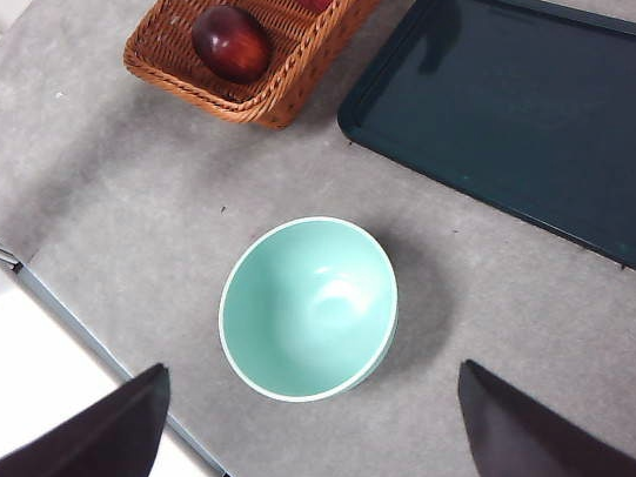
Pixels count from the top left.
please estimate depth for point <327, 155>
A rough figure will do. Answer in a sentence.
It's roughly 17 inches from the lens.
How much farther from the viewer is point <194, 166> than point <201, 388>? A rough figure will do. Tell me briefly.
4 inches more distance.
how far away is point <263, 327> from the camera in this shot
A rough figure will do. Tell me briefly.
15 inches from the camera.
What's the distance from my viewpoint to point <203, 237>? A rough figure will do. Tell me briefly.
Roughly 18 inches.
